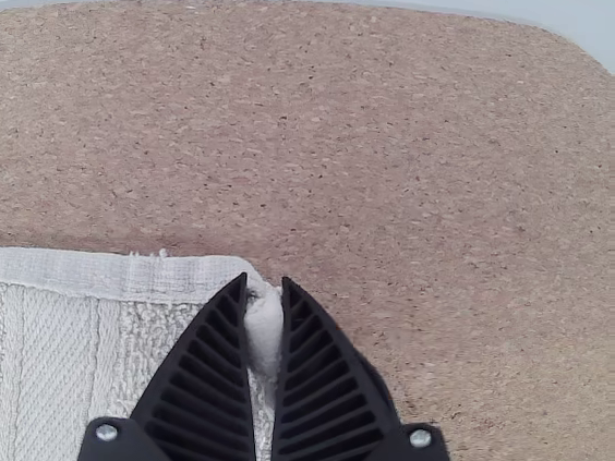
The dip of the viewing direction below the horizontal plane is 78 deg.
